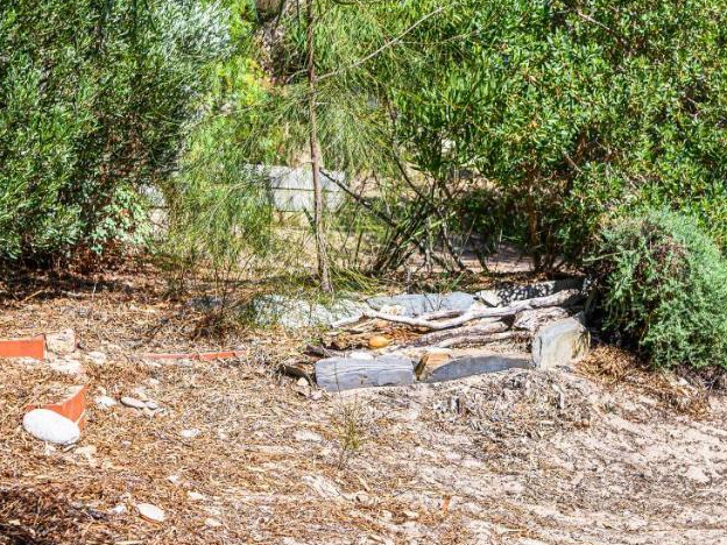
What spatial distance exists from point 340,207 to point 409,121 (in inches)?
32.5

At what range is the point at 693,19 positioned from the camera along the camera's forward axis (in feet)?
23.6

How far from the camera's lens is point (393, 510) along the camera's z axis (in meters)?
4.42

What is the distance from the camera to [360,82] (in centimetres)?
730

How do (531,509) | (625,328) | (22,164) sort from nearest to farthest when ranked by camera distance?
(531,509) → (22,164) → (625,328)

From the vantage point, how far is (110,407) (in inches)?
195

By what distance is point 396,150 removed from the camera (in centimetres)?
754

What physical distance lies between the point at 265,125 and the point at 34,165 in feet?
5.56

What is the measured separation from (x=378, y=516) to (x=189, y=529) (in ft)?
3.14

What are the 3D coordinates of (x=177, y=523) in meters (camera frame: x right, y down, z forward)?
(-0.61, 0.83, 3.62)

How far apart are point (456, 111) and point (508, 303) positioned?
133 cm

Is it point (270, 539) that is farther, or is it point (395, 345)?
point (395, 345)

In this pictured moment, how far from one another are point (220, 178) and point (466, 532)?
140 inches

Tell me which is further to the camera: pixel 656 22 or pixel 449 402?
pixel 656 22

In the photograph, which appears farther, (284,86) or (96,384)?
(284,86)

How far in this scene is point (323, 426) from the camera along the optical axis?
5.29 metres

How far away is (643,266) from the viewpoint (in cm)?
670

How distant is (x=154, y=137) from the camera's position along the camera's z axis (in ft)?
24.1

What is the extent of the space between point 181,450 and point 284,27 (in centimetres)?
367

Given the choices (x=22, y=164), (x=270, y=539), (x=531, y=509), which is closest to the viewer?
(x=270, y=539)

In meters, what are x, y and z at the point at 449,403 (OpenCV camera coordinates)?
(0.47, 0.71, 5.86)

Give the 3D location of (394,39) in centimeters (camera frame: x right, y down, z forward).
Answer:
(21, -159, 734)

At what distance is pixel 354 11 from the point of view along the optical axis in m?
7.20
